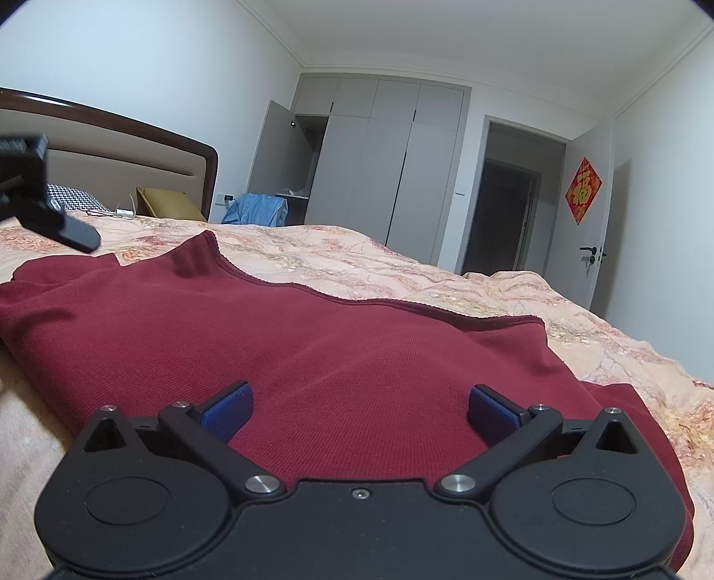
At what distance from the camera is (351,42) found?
8.437ft

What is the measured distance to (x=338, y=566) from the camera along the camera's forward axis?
0.037 metres

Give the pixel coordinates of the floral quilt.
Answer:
(445, 276)

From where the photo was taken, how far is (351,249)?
1.535 m

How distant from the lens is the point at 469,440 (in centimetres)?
13.2

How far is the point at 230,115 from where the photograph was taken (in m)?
2.313

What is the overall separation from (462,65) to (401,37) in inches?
26.10

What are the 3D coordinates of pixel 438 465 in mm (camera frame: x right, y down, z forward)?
(31, 63, 119)

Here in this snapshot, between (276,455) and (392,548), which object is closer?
(392,548)

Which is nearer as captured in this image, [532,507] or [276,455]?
[532,507]

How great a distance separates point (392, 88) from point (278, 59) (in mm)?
1178

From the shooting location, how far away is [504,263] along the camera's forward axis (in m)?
4.163

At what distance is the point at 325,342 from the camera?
0.220 meters

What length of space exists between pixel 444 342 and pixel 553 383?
88mm

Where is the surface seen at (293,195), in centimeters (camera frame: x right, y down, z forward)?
(-69.4, -112.8, 326.0)

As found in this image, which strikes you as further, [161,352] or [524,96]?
[524,96]

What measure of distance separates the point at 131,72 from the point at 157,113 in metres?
0.383

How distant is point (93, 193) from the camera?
1207mm
